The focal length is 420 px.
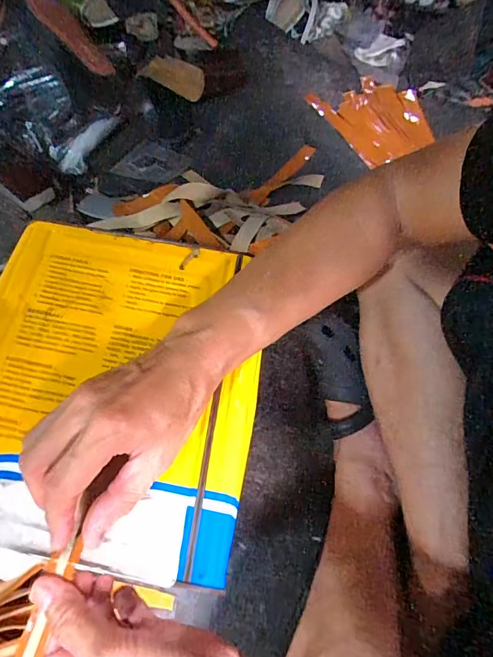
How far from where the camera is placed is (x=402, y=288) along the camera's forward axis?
0.449m

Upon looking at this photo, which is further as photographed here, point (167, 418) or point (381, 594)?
point (381, 594)

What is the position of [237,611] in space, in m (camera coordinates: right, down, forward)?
(-0.012, 0.279, 0.448)

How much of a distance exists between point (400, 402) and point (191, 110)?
755 millimetres

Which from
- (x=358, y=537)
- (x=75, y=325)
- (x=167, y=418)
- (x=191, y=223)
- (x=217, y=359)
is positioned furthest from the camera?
(x=191, y=223)

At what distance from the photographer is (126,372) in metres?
0.269

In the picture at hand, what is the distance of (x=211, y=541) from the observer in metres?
0.283

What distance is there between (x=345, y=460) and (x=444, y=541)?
4.60 inches

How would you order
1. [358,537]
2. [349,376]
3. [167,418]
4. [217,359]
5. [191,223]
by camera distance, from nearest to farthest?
1. [167,418]
2. [217,359]
3. [358,537]
4. [349,376]
5. [191,223]

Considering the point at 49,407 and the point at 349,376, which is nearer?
the point at 49,407

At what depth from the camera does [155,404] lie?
0.852 feet

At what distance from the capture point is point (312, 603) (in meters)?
0.417

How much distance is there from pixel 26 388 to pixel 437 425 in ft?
1.279

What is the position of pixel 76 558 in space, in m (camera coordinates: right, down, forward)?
(-0.106, 0.141, 0.265)

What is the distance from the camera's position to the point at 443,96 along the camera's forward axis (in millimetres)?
845

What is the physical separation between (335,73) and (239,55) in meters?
0.226

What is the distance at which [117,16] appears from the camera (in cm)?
91.0

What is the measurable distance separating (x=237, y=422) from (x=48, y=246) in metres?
0.228

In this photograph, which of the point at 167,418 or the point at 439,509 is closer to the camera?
the point at 167,418

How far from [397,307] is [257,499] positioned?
0.271m

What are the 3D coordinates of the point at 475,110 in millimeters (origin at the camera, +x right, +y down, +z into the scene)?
(463, -445, 855)

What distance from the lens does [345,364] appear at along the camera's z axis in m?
0.524

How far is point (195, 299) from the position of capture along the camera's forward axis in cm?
36.4
